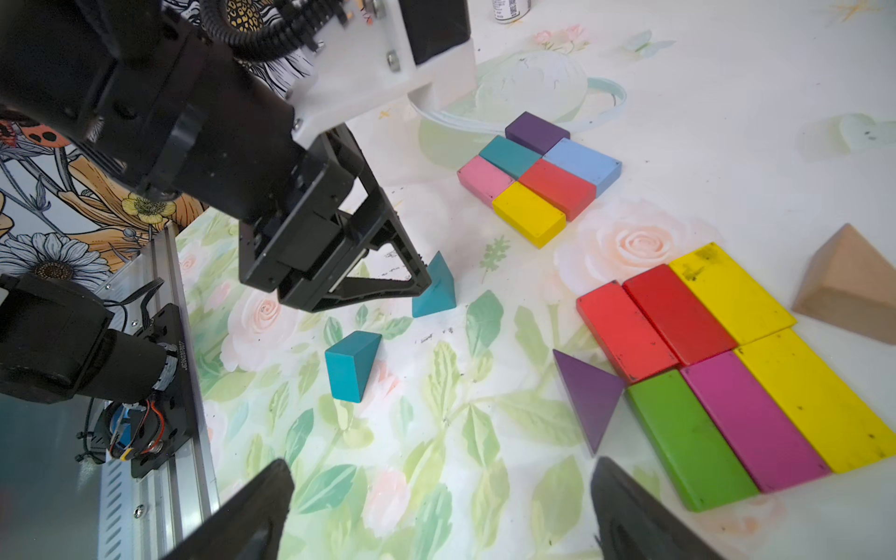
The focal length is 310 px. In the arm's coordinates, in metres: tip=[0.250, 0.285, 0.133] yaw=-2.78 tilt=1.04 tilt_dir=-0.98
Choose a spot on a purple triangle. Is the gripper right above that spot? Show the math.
Purple triangle: at (589, 396)
Spot straight below the gripper: (513, 482)
Gap right in the picture ≈ 0.052 m
Gap up in the picture ≈ 0.038 m
Picture right, in the arm's axes = (cos(yaw), sin(yaw)) = (cos(-2.78), sin(-2.78)) = (-0.935, -0.354)
Picture up, in the arm's axes = (-sin(yaw), cos(yaw)) = (0.354, -0.935)
Move = gap right · picture right + gap up · picture up = 0.052 · (-0.935, -0.354) + 0.038 · (0.354, -0.935) = (-0.035, -0.054) m
Goal = tip + move = (0.250, 0.285) + (-0.035, -0.054) = (0.215, 0.231) m
Length of the move = √((-0.035)² + (-0.054)²) = 0.064 m
Lined up (within 0.02 m)? 0.064 ≥ 0.02, so no
